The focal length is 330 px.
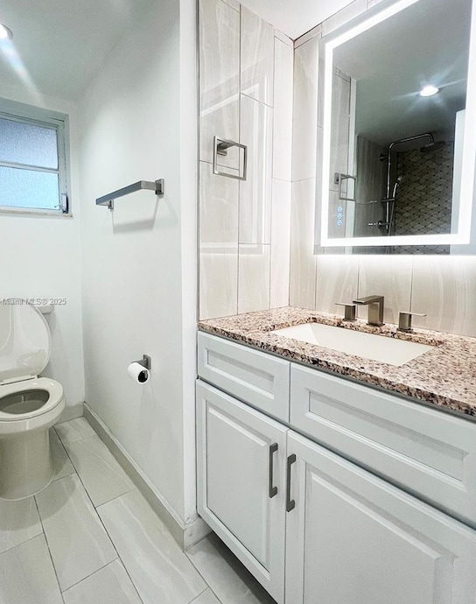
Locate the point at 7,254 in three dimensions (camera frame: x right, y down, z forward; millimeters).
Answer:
(-1369, -284, 1954)

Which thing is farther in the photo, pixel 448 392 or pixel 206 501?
pixel 206 501

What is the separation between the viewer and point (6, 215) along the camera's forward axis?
6.33ft

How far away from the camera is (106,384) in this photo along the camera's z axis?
78.8 inches

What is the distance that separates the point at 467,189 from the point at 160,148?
1.09 m

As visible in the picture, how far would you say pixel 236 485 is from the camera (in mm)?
1164

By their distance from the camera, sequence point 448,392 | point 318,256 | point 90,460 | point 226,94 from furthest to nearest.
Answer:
point 90,460 > point 318,256 > point 226,94 > point 448,392

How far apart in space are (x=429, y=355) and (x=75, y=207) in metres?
2.18

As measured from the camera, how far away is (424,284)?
1.20 metres

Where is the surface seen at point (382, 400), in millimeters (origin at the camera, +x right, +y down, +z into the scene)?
(315, 214, 736)

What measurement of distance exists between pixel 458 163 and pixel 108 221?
1592 mm

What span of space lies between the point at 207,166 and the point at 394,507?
118 centimetres

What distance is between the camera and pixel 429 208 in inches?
46.4

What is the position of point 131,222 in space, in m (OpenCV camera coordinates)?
(-0.51, -0.38, 1.58)

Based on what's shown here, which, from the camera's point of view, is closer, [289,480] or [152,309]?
[289,480]

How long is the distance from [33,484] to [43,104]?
7.06 ft

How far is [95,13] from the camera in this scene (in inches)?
53.5

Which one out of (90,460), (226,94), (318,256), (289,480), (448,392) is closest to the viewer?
(448,392)

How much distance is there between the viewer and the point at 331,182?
1.46 m

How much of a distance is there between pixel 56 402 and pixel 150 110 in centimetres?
142

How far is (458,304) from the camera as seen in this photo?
3.68ft

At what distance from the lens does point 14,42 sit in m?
1.52
